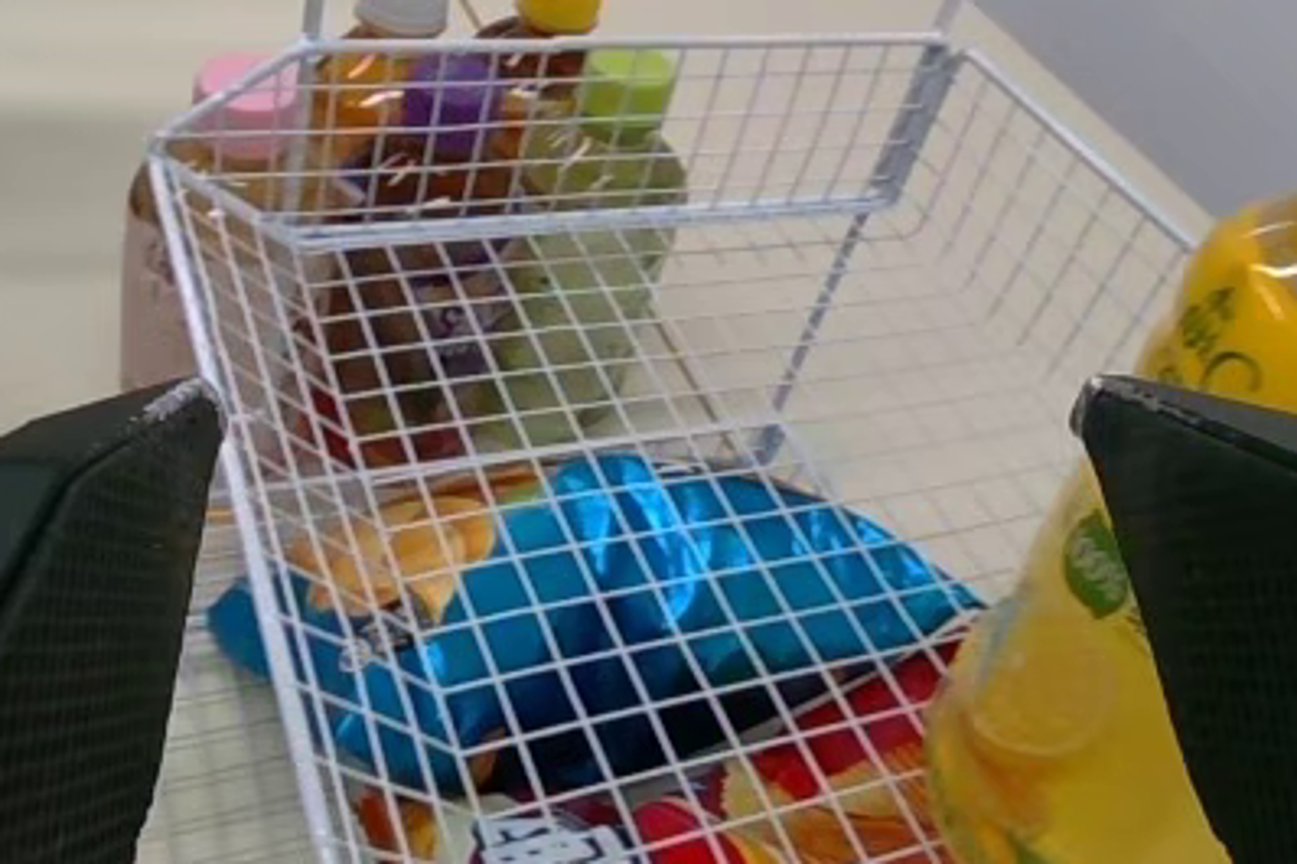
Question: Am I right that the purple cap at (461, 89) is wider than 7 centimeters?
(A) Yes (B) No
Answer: (B)

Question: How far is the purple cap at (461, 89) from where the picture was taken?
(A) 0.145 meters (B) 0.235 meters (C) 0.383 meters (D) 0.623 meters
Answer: (C)

